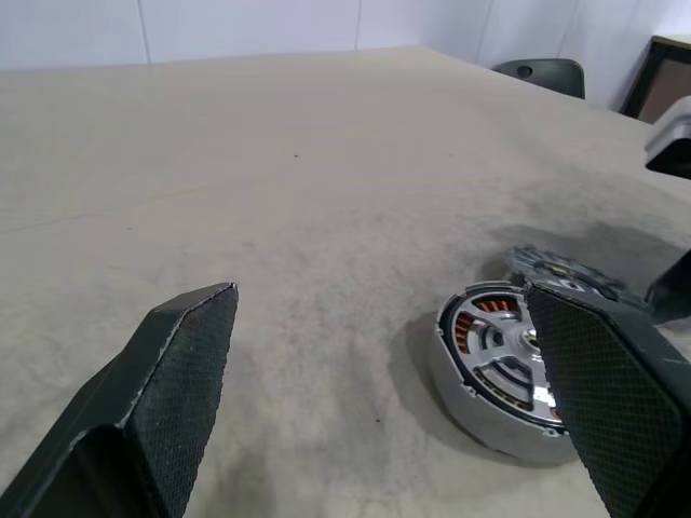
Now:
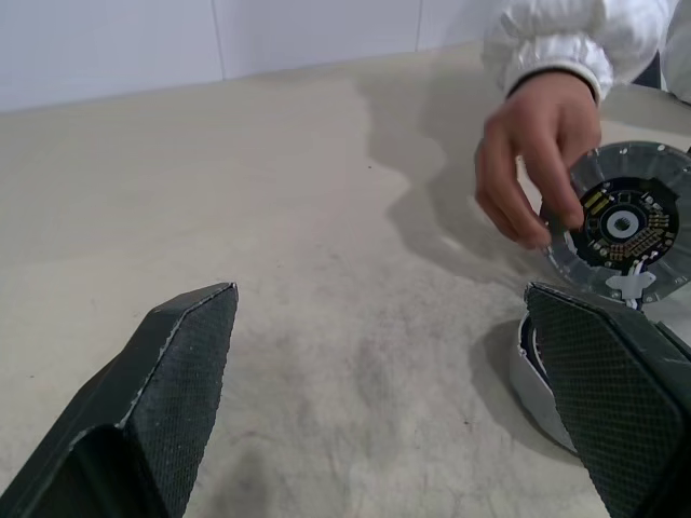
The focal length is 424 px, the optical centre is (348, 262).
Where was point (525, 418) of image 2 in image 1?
[442, 413]
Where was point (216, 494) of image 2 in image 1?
hidden
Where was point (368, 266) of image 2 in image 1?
[285, 255]
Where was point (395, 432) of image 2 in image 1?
[298, 433]
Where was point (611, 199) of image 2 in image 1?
moved
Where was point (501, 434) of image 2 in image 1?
[415, 432]
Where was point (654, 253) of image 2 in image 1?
moved
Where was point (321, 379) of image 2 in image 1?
hidden
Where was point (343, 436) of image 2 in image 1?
[237, 440]
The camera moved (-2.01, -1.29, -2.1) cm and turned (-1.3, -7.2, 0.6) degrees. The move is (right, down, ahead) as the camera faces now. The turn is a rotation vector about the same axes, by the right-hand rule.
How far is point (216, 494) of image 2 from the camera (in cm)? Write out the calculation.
Match in image 1: hidden, so can't triangulate
Depth by eye ≈ 17.3 cm
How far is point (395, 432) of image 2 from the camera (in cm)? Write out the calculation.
Match in image 1: (298, 433)
Lens distortion: small
With the camera's turn undone = (298, 433) rotated by (1.3, 7.2, -0.6) degrees = (353, 421)
Disparity in x = 353 − 395 = -42 px
Pixels from centre = 353 − 348 = 5 px
Depth = (focal length × move right − pixels from centre × move ahead) ÷ disparity = (424 × (-2.01) − 5 × (-2.1)) ÷ (-42) = (-852.24 − (-10.5)) ÷ (-42) = -841.74 ÷ (-42) = 20.0 cm
